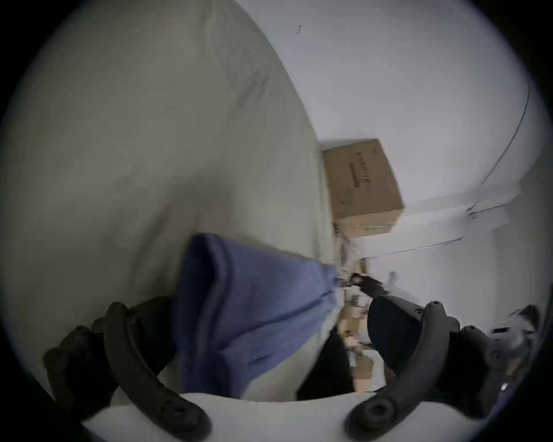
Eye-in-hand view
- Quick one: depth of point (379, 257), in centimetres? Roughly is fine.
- 297 centimetres
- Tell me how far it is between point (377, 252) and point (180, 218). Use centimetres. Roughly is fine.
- 360 centimetres
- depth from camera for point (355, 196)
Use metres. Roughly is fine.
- 0.98 metres
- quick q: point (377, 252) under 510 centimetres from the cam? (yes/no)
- Yes
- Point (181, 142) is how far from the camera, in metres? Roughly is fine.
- 0.09 metres
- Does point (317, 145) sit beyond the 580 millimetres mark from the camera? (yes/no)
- Yes
